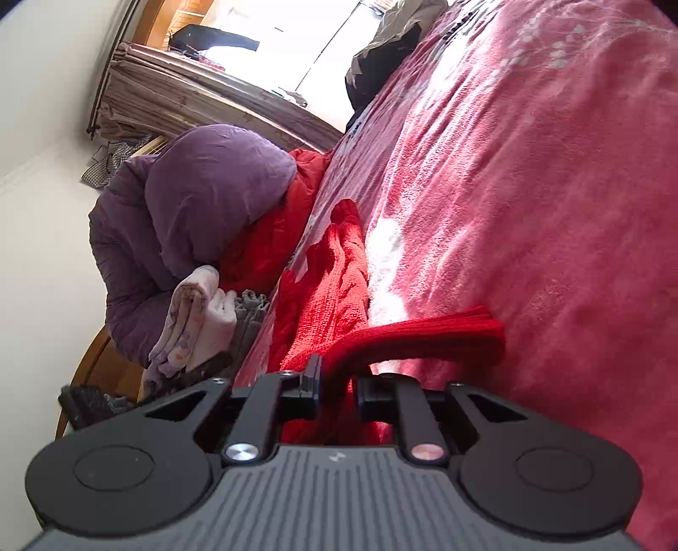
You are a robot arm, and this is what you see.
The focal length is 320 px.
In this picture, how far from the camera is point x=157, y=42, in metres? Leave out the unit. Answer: 1.719
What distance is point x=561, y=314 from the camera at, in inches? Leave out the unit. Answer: 4.3
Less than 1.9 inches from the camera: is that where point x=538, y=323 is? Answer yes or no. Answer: No
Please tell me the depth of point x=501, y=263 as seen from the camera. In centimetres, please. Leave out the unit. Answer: 15.1
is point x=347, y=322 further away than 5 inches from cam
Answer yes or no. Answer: Yes
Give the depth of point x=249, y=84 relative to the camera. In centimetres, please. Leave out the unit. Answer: 183.9
